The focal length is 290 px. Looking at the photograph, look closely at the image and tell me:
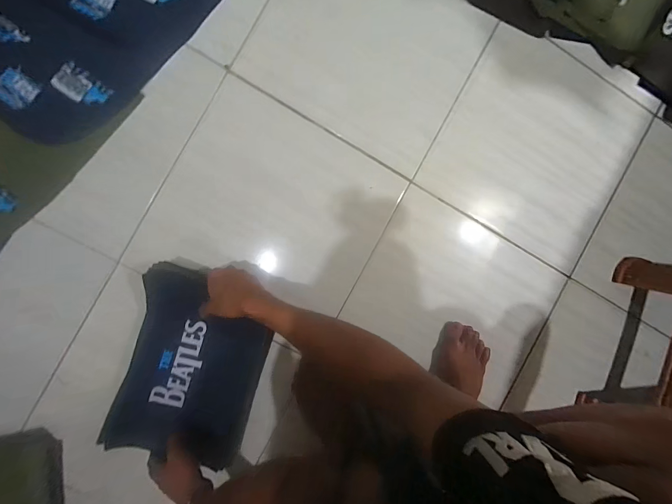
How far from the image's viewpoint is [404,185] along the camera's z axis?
58.6 centimetres

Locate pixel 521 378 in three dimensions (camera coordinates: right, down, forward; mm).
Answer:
(397, 270, 629)

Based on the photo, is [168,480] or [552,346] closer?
[168,480]

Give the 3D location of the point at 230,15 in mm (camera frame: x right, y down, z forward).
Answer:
(-193, -432, 538)

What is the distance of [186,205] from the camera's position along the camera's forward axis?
1.775ft

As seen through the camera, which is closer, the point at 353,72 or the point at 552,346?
the point at 353,72

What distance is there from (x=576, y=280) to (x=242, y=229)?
28.03 inches

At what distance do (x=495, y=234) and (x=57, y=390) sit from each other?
90.6 cm

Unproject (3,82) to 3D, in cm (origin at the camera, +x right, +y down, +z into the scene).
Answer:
(-56.6, -28.7, 50.1)

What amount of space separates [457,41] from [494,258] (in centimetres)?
44.2

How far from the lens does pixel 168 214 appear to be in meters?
0.53

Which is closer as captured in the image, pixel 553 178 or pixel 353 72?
pixel 353 72

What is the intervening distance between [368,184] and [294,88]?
0.23 meters

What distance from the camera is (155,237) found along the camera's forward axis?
1.750ft

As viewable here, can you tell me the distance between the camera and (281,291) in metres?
0.57

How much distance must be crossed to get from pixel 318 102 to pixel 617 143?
64.4 centimetres

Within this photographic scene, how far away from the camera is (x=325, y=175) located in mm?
572

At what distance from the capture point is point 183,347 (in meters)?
0.53

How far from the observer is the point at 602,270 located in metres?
0.66

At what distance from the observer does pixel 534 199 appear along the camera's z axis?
2.037 ft

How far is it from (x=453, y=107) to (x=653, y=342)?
68.1cm
